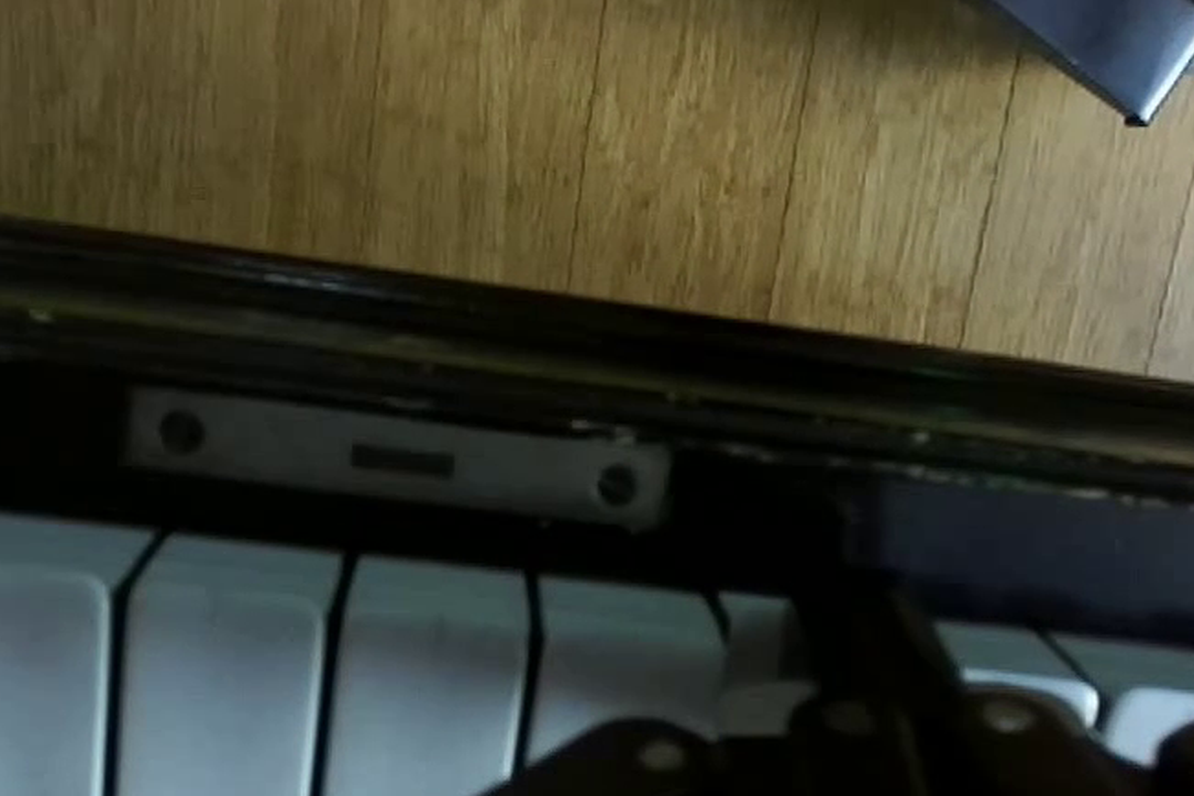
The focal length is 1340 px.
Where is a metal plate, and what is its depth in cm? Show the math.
Pixel: (406, 461)
Edges: (130, 426), (667, 489)
Apparent size = √((667 − 130)² + (489 − 426)²) = 541 px
True size ≈ 6.8 cm
Depth = focal length × true size ÷ apparent size = 1340 × 6.8 ÷ 541 = 16.8 cm
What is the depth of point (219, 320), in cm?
18.2
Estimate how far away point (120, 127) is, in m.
0.845
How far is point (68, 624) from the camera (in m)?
0.152
